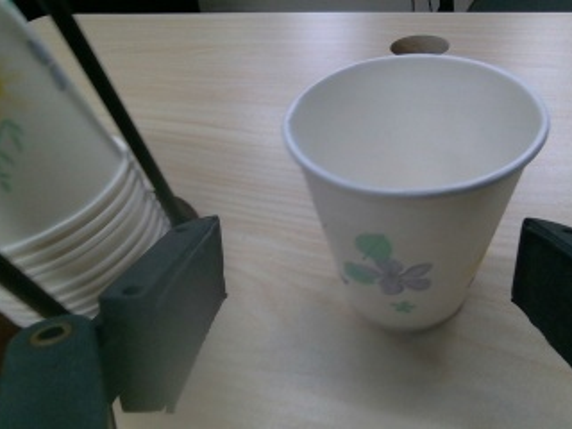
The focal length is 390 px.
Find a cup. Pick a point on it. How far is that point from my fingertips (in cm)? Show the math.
Where the fingertips would meet: at (364, 236), depth ≈ 11.2 cm
Cup: at (413, 131), depth ≈ 14.7 cm
Forward = object depth − fingertip depth = 14.7 − 11.2 = 3.5 cm
Right of the fingertips ≈ 2.1 cm
Down from the fingertips ≈ -3.8 cm
Total distance = √(forward² + right² + down²) = √(3.5² + 2.1² + (-3.8)²) = 5.6 cm
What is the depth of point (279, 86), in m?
0.31
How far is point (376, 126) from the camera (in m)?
0.14
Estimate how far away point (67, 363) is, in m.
0.05
